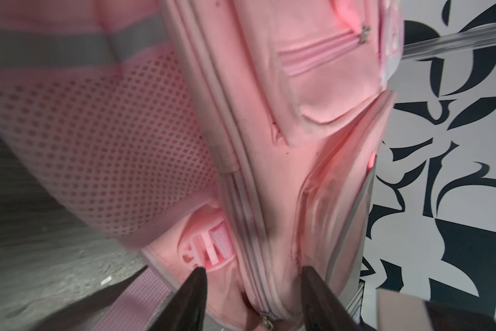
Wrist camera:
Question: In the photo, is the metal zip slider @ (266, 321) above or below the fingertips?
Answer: below

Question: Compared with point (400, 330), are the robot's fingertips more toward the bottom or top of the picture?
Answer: top

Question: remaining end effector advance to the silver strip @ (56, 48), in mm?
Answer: approximately 13 mm

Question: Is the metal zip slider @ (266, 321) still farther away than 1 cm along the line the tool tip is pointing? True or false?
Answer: true

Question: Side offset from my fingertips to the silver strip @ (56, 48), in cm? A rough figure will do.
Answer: left: 6 cm

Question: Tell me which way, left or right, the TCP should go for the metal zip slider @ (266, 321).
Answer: right

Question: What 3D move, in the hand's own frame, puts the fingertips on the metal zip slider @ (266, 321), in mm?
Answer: right: 12 mm, down: 74 mm, forward: 22 mm

